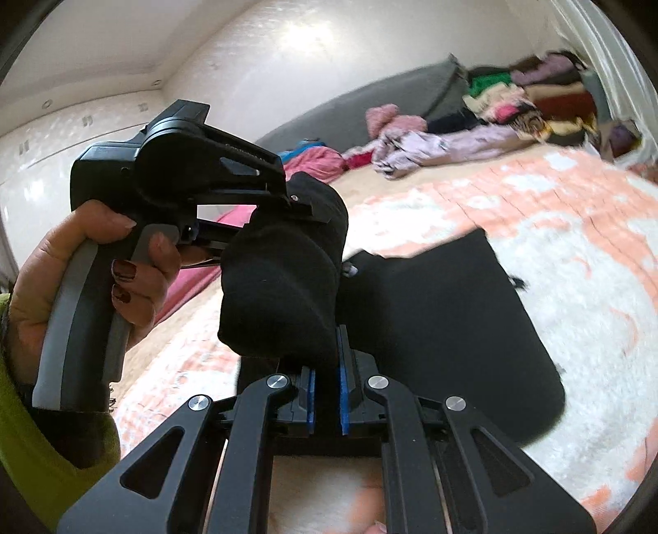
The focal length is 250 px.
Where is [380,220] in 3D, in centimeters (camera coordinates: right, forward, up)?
(10.8, 49.9, 10.0)

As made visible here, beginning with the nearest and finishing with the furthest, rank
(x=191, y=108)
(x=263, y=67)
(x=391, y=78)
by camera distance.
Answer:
(x=191, y=108) → (x=391, y=78) → (x=263, y=67)

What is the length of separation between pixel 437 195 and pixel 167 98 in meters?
3.50

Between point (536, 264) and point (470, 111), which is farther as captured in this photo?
point (470, 111)

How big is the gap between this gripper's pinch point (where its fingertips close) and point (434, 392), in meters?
0.09

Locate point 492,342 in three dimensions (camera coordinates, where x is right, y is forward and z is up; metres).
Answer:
(0.118, 0.146, -0.051)

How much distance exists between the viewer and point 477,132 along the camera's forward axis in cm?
93.4

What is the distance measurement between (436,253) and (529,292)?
0.12 m

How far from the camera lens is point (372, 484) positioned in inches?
4.30

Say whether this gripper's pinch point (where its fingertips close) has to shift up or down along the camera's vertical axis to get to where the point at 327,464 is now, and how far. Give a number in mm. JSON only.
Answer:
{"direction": "down", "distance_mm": 94}

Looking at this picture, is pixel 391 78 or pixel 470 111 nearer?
pixel 470 111

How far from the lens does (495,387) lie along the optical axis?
11.9 cm

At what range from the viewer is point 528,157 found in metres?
0.47

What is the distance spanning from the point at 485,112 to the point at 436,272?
1683 mm

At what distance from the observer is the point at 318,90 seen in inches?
74.52

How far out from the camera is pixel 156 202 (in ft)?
0.34

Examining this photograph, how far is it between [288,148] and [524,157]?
199.8 cm

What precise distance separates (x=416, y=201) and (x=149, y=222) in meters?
0.51

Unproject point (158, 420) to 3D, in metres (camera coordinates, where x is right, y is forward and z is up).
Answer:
(-0.220, 0.232, -0.197)

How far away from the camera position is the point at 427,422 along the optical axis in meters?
0.06

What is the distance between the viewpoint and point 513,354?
0.13 m

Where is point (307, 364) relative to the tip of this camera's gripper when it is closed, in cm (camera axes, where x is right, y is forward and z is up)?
(-0.9, -3.6, 0.0)

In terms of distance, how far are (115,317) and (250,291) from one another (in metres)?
0.07

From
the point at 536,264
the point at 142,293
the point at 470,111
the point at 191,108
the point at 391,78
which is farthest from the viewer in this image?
the point at 391,78

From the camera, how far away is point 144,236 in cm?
10.6

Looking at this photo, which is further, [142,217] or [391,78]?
[391,78]

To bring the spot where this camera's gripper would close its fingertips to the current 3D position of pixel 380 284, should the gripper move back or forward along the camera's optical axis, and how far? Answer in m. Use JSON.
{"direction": "forward", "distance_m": 0.145}
